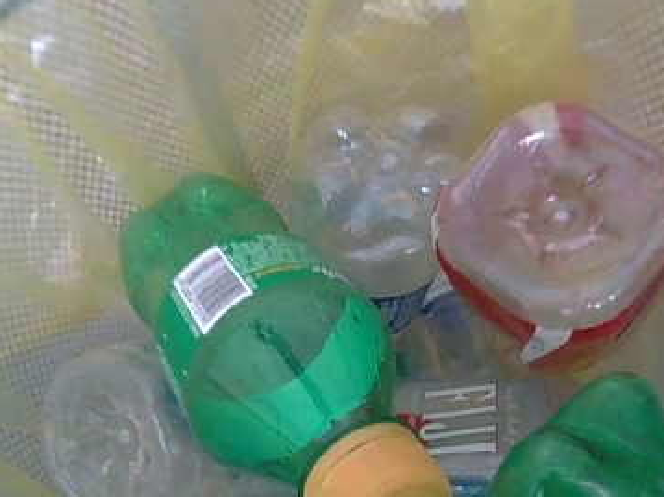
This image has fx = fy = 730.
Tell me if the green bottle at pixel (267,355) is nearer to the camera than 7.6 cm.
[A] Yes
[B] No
B
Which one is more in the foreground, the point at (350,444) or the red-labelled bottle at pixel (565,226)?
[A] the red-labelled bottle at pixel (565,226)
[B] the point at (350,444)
B
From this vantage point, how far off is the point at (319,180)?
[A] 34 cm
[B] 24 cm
B
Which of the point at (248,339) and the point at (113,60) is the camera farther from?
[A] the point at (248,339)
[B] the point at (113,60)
B
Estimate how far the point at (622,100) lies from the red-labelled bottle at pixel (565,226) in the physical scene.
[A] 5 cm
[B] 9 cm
A
